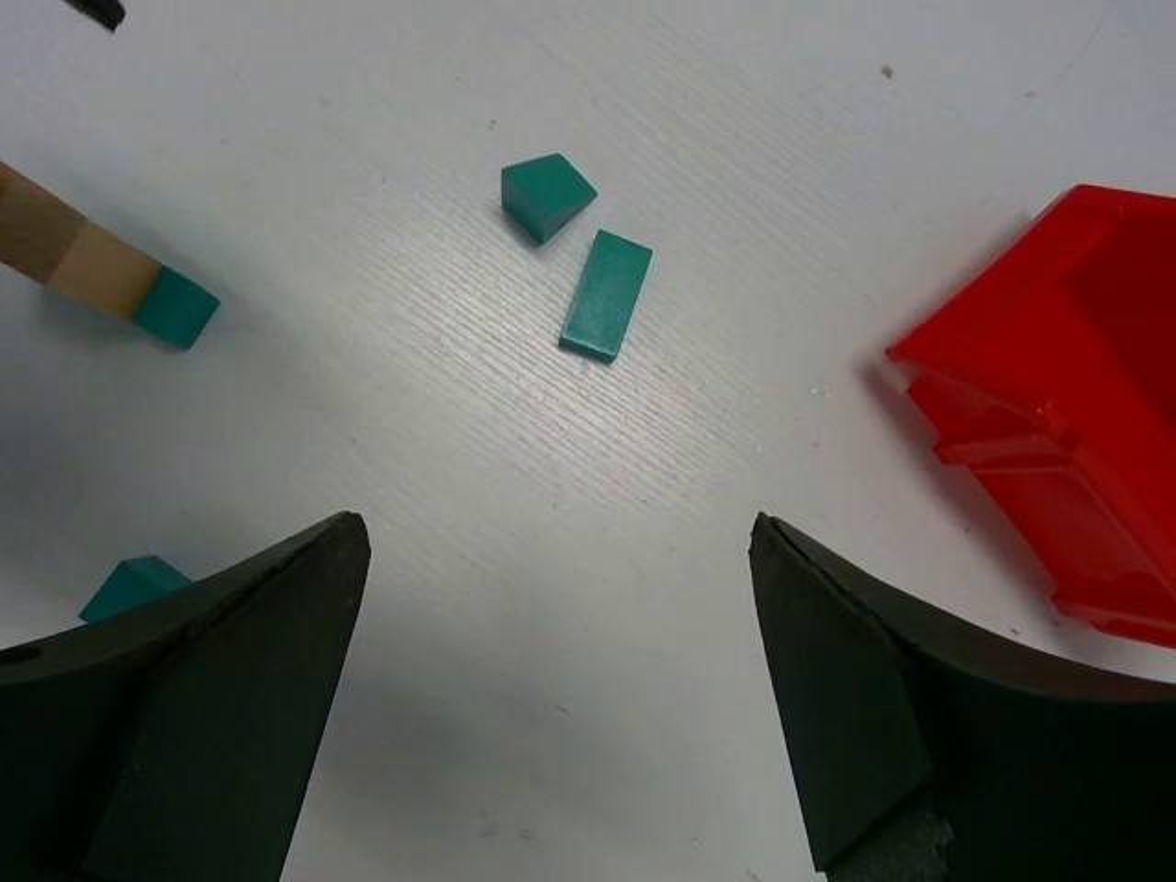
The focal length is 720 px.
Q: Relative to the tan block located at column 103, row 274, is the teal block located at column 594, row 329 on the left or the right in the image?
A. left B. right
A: B. right
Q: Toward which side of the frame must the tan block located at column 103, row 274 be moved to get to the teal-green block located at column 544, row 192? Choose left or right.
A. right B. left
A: A. right
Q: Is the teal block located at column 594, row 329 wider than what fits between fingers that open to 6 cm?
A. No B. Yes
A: A. No
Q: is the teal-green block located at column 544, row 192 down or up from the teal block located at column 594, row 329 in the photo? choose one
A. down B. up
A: B. up
